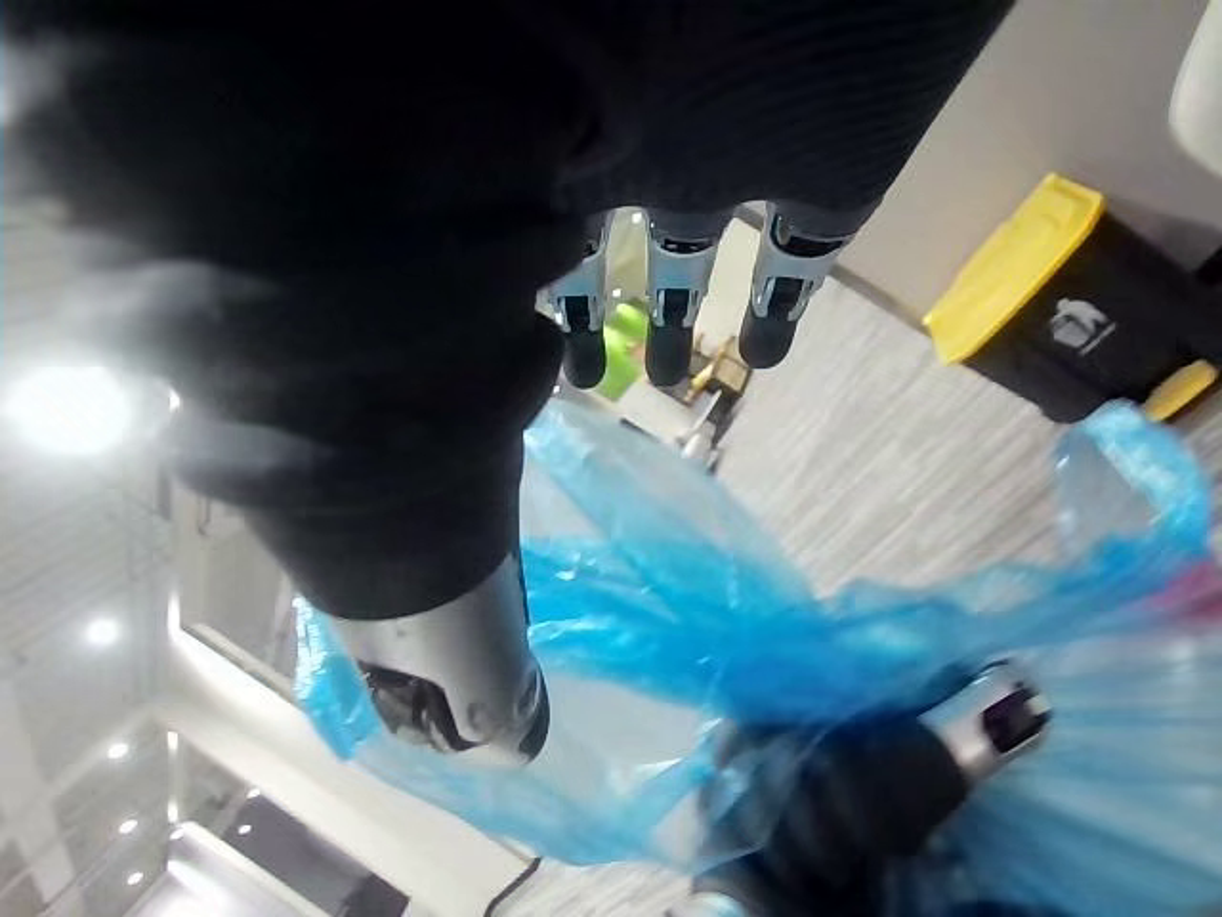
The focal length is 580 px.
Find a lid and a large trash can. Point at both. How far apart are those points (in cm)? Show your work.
Lid: pixel (1051, 224), depth ~ 103.7 cm
Large trash can: pixel (1066, 306), depth ~ 103.6 cm
Offset in the image plane ~ 14.9 cm
Depth offset = 103.7 - 103.6 = 0.1 cm
Total distance = sqrt(offset in the image plane**2 + depth offset**2) = sqrt(14.9**2 + 0.1**2) = 14.9 cm
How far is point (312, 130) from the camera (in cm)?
3.6
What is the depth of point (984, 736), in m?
0.185
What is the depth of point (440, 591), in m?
0.061
